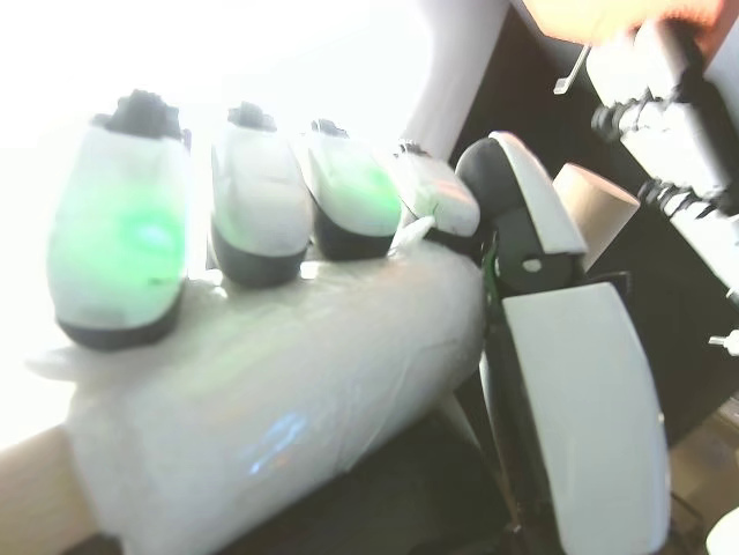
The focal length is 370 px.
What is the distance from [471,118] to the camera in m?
0.501

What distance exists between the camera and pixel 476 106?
491 mm
